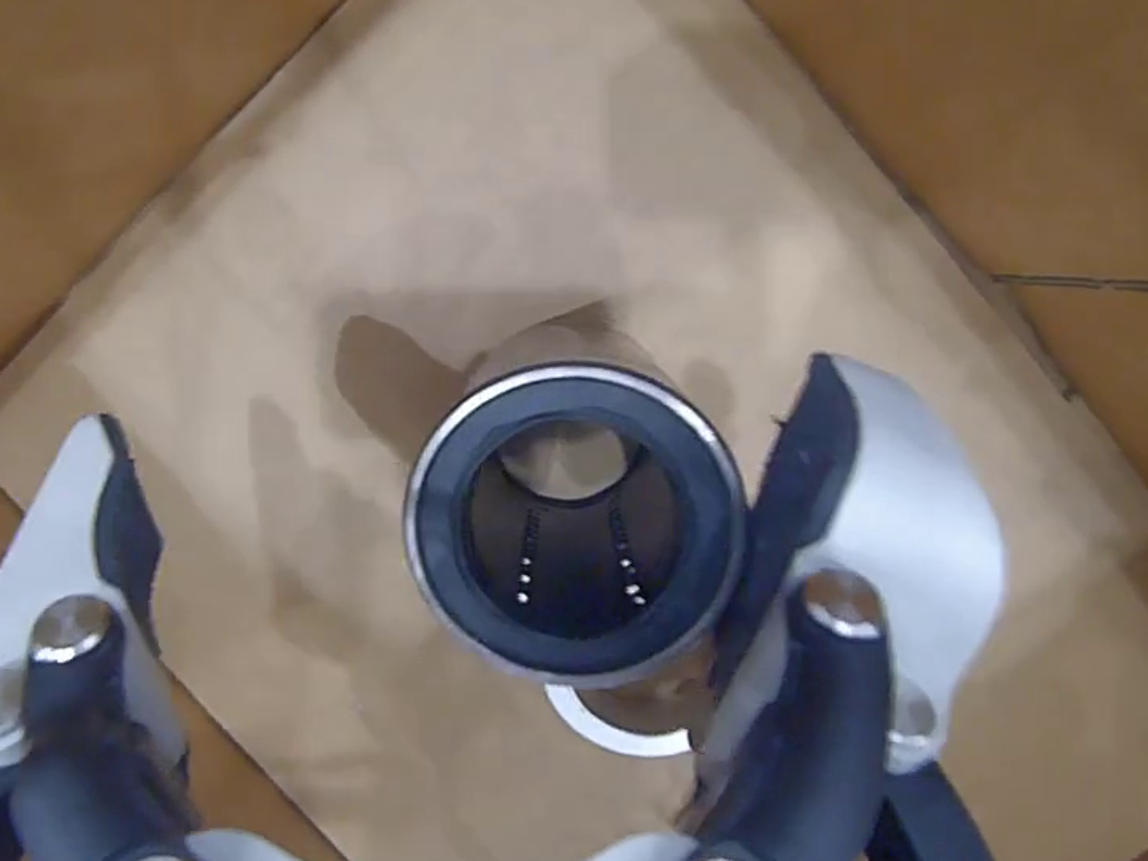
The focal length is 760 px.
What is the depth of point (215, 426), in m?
0.194
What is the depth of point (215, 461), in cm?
19.6
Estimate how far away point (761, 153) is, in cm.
16.4
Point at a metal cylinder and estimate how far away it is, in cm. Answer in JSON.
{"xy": [575, 509], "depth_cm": 17.4}
